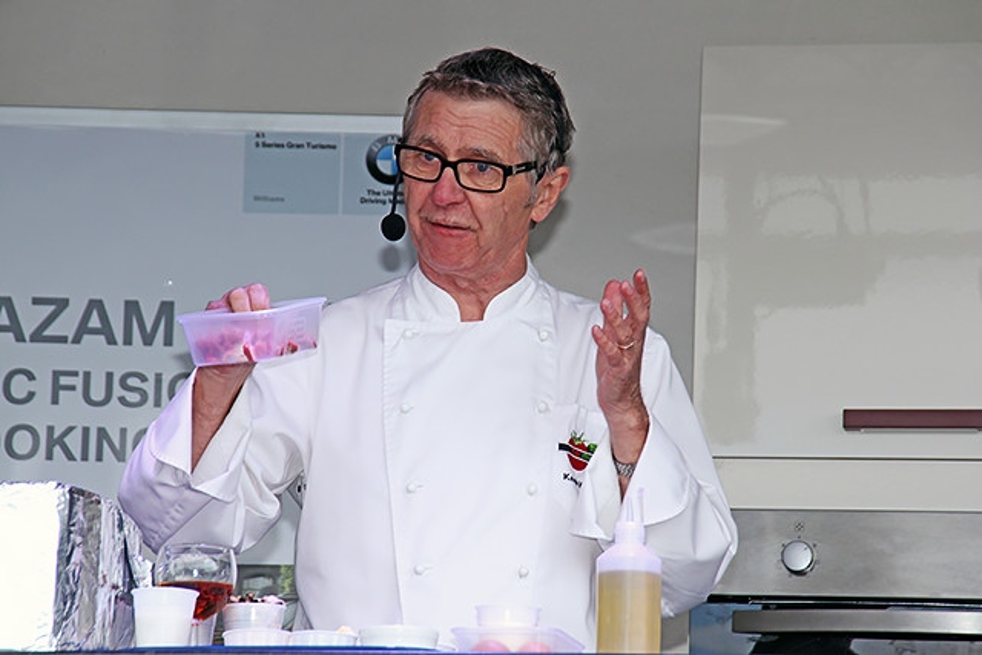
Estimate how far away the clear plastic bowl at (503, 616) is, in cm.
431.3
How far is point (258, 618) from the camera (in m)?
4.517
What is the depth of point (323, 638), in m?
4.440
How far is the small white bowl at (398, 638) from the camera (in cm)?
437.7
